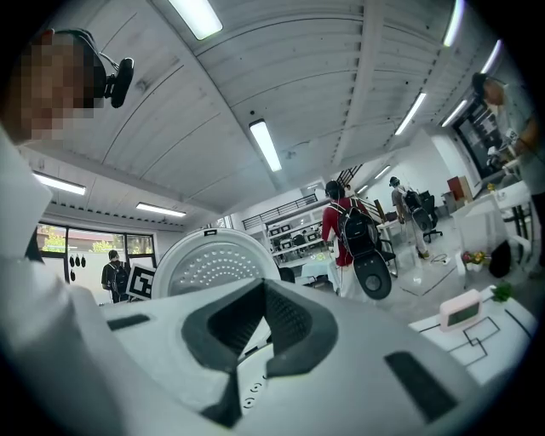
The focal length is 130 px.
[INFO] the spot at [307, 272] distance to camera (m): 2.3
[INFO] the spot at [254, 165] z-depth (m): 2.6
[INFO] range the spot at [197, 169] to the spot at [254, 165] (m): 1.1
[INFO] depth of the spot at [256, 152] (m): 2.1
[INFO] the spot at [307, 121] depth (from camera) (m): 1.8
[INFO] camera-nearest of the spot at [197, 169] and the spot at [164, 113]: spot at [164, 113]
